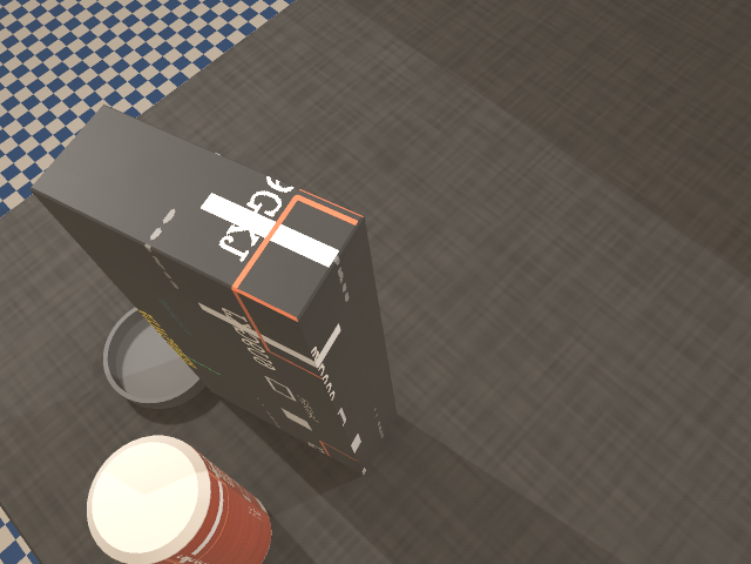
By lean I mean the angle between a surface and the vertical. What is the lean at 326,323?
About 0 deg.
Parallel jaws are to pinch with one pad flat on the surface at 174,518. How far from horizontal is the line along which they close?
About 90 deg.
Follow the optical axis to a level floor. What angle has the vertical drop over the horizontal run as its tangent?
About 63 deg.
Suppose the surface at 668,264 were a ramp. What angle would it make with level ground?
About 0 deg.
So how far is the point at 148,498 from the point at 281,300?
About 5 inches.
